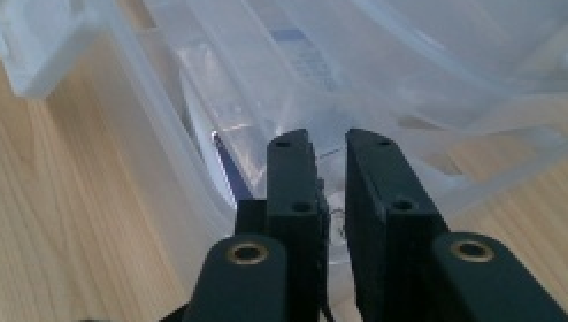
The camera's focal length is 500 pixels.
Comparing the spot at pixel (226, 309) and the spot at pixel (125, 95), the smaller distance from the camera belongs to the spot at pixel (226, 309).
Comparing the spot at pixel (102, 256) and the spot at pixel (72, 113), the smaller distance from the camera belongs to the spot at pixel (102, 256).
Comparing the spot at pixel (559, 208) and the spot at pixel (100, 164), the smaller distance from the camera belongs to the spot at pixel (100, 164).
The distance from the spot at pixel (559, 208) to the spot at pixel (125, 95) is 26.5 cm.
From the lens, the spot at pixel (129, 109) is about 27.3 cm away.
